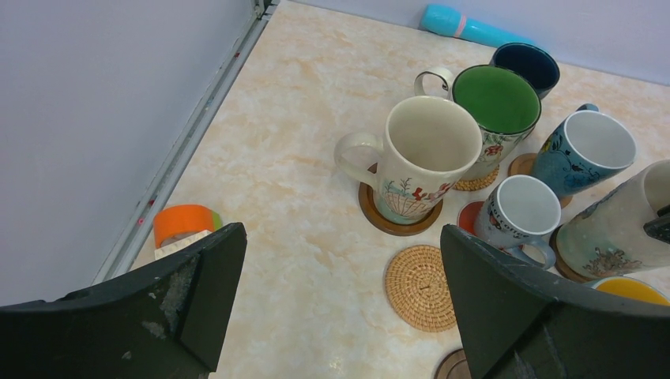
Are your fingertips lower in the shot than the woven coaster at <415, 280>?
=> no
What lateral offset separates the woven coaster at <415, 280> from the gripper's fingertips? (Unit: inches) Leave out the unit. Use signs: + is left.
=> -3.4
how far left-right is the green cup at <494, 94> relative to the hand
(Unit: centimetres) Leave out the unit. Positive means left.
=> -18.8
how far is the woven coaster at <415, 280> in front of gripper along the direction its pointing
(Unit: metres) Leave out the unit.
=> 0.093
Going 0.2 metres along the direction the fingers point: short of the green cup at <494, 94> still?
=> yes
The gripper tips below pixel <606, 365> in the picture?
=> no
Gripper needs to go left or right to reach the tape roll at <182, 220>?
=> left
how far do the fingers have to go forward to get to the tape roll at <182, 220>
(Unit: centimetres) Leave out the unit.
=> 12.7
